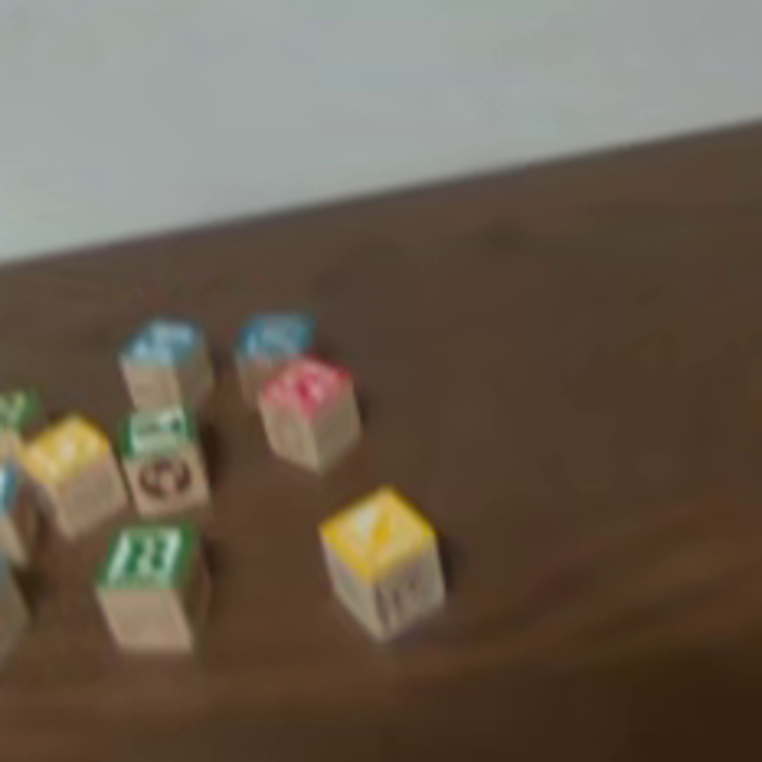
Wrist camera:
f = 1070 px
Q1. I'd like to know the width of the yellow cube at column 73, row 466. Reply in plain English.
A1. Measured across, the yellow cube at column 73, row 466 comes to 0.031m.

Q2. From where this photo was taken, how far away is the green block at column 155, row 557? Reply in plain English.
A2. From the viewpoint of this photo, the green block at column 155, row 557 is 0.368m away.

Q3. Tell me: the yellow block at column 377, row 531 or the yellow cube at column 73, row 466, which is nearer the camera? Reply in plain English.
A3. Checking the yellow block at column 377, row 531 against the yellow cube at column 73, row 466, the one with less depth is the yellow block.

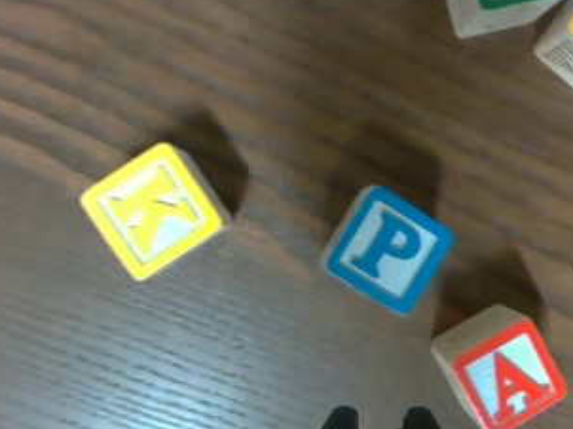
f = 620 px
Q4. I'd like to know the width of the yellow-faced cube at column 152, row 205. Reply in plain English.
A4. Measured across, the yellow-faced cube at column 152, row 205 comes to 0.032m.

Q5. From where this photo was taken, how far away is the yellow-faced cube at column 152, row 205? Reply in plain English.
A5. From the viewpoint of this photo, the yellow-faced cube at column 152, row 205 is 0.178m away.

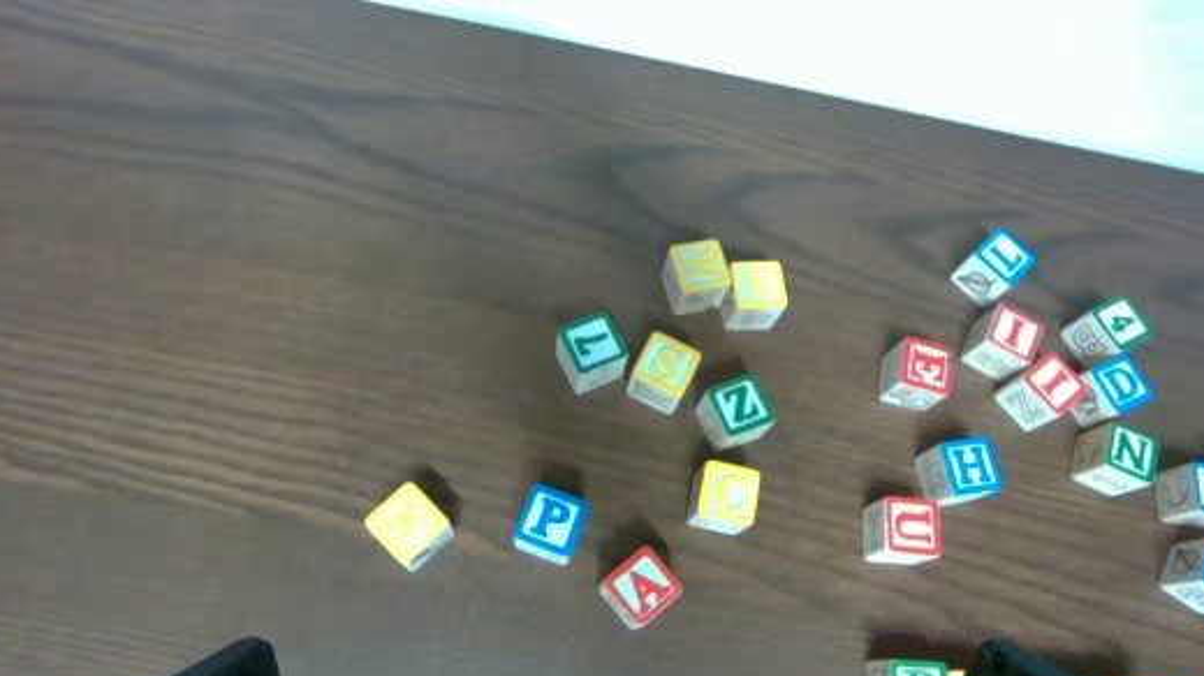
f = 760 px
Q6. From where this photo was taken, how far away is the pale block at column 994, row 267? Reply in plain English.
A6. From the viewpoint of this photo, the pale block at column 994, row 267 is 0.455m away.

